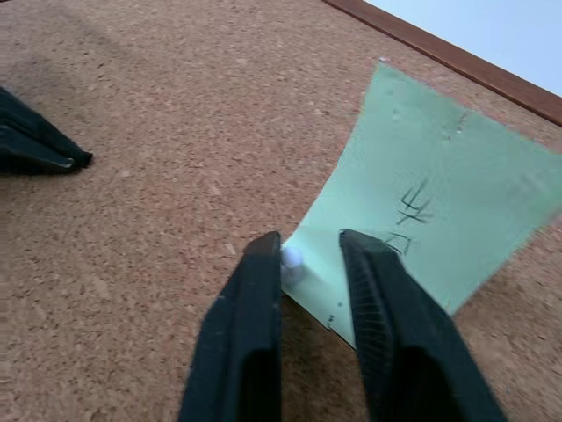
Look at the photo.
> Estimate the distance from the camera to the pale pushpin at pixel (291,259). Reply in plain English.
Its depth is about 10.7 centimetres.
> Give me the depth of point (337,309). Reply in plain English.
I'd say 10.1 centimetres.
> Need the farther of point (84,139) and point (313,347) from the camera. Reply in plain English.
Probably point (84,139).
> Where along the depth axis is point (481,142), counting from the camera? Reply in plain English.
Roughly 7.9 centimetres.
